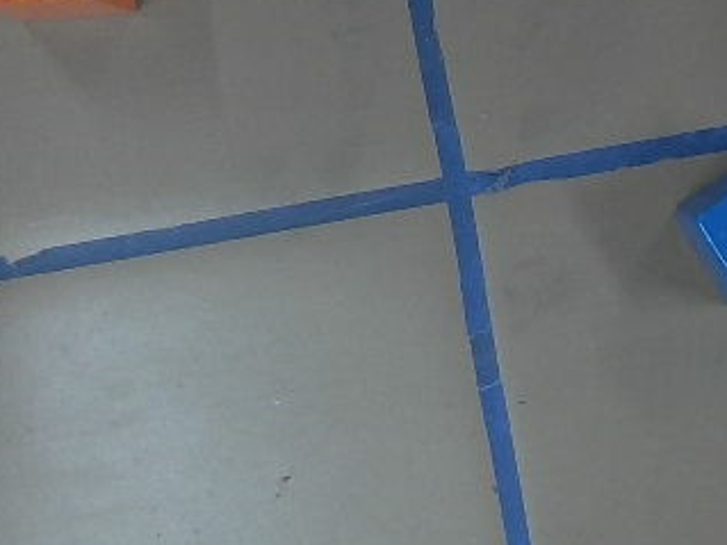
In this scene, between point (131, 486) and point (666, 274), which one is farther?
point (131, 486)

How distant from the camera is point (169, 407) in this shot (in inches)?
18.15

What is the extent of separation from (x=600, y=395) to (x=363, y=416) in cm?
10.1

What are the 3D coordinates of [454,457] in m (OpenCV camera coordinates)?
(0.039, 0.079, 0.449)

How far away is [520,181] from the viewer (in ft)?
1.416

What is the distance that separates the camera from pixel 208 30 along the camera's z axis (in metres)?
0.441

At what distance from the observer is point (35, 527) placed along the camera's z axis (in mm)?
475

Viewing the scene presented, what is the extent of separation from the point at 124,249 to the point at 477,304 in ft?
0.487

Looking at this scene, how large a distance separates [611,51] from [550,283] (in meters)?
0.097

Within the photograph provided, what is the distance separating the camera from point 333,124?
0.439 metres

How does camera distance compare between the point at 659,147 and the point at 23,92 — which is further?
the point at 23,92

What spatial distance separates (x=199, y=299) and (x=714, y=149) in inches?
8.72

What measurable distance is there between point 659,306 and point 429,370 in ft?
0.328

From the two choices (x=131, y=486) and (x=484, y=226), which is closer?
(x=484, y=226)

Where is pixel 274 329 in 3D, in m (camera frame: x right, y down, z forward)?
(-0.037, 0.024, 0.452)

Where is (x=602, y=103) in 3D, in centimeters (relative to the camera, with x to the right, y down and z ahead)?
(9.7, -6.8, 42.4)

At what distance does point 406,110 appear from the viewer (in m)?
0.434

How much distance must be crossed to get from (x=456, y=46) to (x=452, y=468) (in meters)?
0.176

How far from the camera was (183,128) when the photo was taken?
0.446m

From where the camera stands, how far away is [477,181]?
0.434m

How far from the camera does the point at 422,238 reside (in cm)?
43.9
